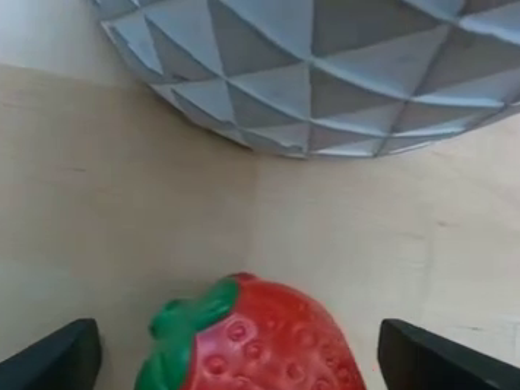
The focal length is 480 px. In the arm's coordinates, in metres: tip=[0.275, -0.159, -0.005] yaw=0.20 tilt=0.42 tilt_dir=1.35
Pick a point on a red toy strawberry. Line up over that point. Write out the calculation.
Red toy strawberry: at (262, 384)
Spot straight below the gripper: (251, 339)
Error right in the picture ≈ -0.008 m (as if seen from straight overhead; perspective puts the point's pixel right of the landing spot)
Error up in the picture ≈ -0.004 m
Picture right, in the arm's axes = (cos(yaw), sin(yaw)) = (cos(0.20), sin(0.20)) = (0.980, 0.199)
Picture up, in the arm's axes = (-sin(yaw), cos(yaw)) = (-0.199, 0.980)
Move = error right × picture right + error up × picture up = -0.008 × (0.980, 0.199) + (-0.004) × (-0.199, 0.980) = (-0.007, -0.006) m
Target = tip + move = (0.275, -0.159) + (-0.007, -0.006) = (0.268, -0.165) m
Length of the move = √((-0.007)² + (-0.006)²) = 0.009 m
Already lined up (within 0.02 m)? 0.009 < 0.02, so yes
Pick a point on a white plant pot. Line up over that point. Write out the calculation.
White plant pot: at (383, 63)
Spot straight below the gripper: (251, 339)
Error right in the picture ≈ 0.001 m
Error up in the picture ≈ 0.042 m
Picture right, in the arm's axes = (cos(yaw), sin(yaw)) = (cos(0.20), sin(0.20)) = (0.980, 0.199)
Picture up, in the arm's axes = (-sin(yaw), cos(yaw)) = (-0.199, 0.980)
Move = error right × picture right + error up × picture up = 0.001 × (0.980, 0.199) + 0.042 × (-0.199, 0.980) = (-0.007, 0.041) m
Target = tip + move = (0.275, -0.159) + (-0.007, 0.041) = (0.268, -0.118) m
Length of the move = √((-0.007)² + 0.041²) = 0.042 m
Already lined up (within 0.02 m)? 0.042 ≥ 0.02, so no
